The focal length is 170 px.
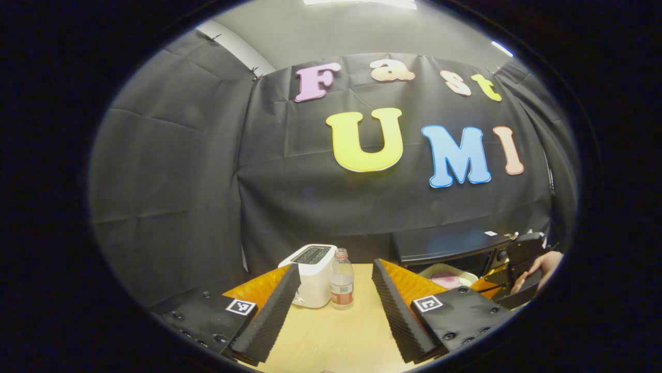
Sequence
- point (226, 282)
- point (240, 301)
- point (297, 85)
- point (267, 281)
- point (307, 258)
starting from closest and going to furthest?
point (240, 301), point (267, 281), point (307, 258), point (226, 282), point (297, 85)

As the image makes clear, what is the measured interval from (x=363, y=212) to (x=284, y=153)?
49.4cm

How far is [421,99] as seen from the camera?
2.168 ft

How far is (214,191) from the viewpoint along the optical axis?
604 millimetres

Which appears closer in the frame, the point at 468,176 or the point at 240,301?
the point at 240,301

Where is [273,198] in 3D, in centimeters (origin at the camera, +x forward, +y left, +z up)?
(76.9, 27.6, -5.0)

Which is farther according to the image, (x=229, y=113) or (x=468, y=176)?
(x=229, y=113)

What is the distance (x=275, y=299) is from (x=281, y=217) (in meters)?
0.730

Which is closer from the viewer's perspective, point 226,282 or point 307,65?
point 226,282

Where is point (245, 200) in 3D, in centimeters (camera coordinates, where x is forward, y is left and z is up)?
(77.3, 43.7, -6.8)

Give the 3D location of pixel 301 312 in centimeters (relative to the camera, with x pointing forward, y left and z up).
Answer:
(37.1, 8.9, -43.4)

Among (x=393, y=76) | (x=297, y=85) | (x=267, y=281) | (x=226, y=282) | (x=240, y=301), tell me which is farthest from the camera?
(x=297, y=85)

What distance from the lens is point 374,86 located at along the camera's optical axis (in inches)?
29.36

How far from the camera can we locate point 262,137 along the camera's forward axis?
81.1 centimetres

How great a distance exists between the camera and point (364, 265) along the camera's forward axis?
0.683 m

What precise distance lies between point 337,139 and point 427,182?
18.19 inches

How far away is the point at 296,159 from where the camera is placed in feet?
2.492

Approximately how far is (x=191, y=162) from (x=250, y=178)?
12.87 inches

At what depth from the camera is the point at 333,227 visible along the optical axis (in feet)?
2.371

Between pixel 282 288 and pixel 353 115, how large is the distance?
82.7cm

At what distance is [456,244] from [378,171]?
447mm

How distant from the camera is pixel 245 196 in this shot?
2.540ft

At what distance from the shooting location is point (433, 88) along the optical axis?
2.106 ft
